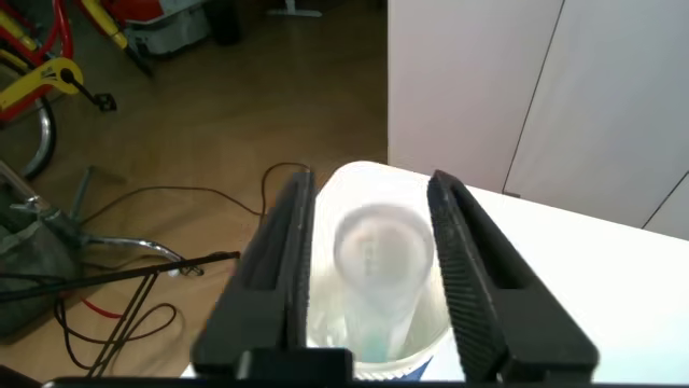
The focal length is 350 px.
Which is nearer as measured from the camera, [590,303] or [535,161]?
[590,303]

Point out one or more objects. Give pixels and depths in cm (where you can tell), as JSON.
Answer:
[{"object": "blue-banded paper cup", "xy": [429, 323], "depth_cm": 13.7}, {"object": "clear test tube", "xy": [379, 269]}]

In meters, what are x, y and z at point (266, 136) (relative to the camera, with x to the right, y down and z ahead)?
(-0.359, -0.282, 1.736)

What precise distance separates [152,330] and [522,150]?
126.1 centimetres

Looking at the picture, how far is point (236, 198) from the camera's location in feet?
4.738

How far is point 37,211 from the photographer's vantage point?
3.443 feet

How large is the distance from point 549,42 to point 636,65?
18.8cm

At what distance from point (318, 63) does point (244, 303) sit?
7.679 ft

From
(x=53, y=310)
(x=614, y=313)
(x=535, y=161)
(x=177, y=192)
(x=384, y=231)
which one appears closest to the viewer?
(x=384, y=231)

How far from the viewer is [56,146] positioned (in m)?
1.908

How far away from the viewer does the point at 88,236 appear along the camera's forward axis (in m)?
1.190

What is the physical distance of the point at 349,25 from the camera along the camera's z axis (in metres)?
2.633

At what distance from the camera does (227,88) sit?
2.146 m

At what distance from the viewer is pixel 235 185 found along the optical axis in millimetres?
1500

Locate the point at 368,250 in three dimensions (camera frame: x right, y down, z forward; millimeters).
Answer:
(14, 27, 163)

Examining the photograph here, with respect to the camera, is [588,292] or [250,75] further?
[250,75]

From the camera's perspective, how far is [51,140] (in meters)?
1.824

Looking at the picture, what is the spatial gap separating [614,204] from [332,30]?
2.197 meters
